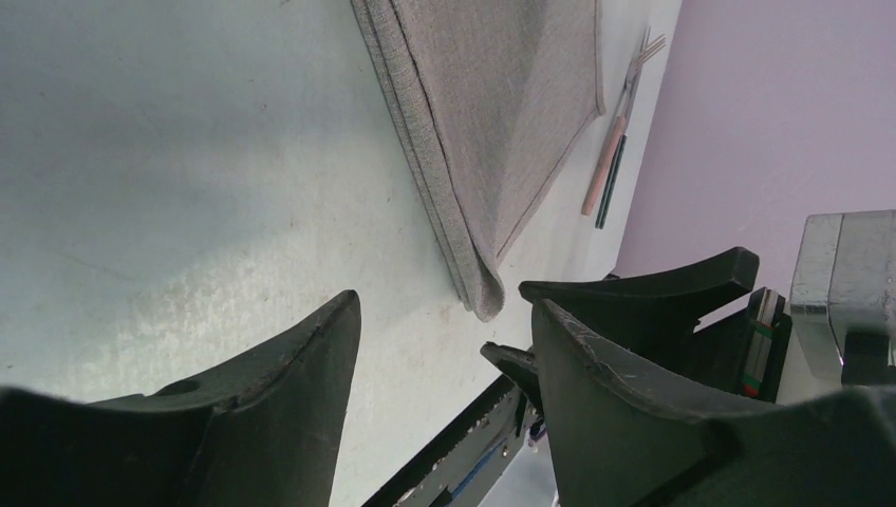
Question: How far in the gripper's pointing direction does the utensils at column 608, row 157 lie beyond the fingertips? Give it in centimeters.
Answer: approximately 31.7 centimeters

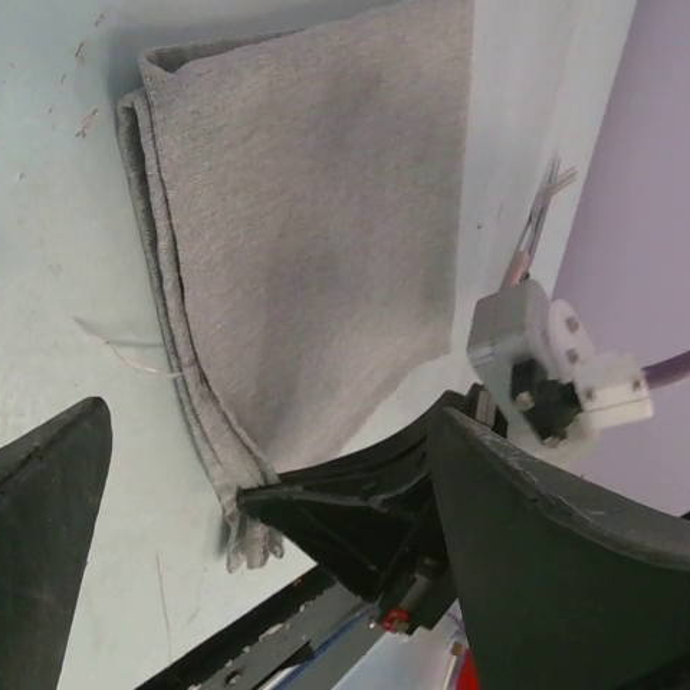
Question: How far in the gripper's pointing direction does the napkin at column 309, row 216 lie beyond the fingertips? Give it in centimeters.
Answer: approximately 15.3 centimeters

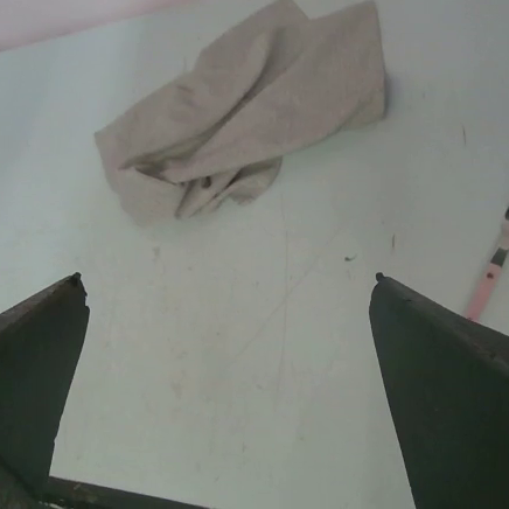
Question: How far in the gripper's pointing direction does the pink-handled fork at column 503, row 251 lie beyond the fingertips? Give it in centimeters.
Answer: approximately 19.5 centimeters

